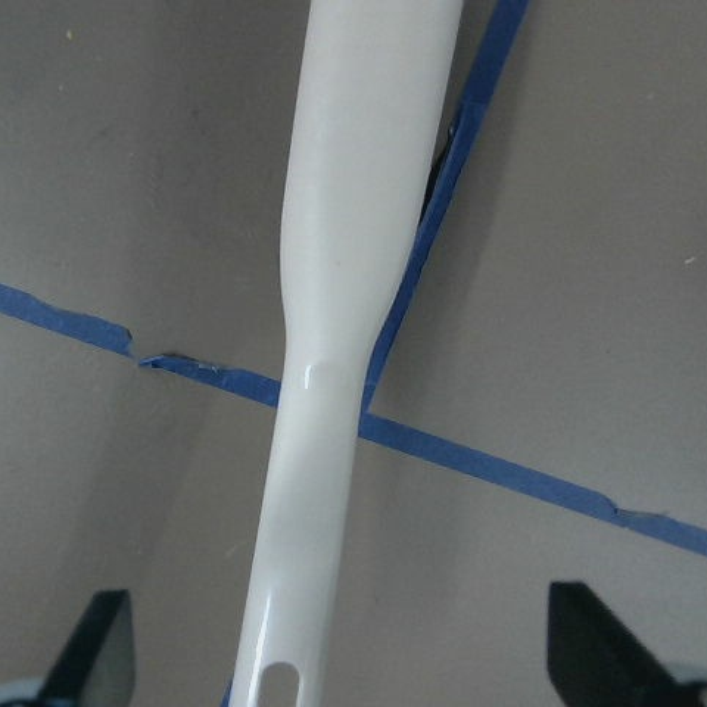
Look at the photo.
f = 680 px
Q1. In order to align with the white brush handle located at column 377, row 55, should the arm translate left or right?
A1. Right.

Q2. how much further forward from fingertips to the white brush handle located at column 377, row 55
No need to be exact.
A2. Approx. 0.03 metres.

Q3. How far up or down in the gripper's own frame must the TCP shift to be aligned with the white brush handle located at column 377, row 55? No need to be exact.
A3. Up 0.13 metres.

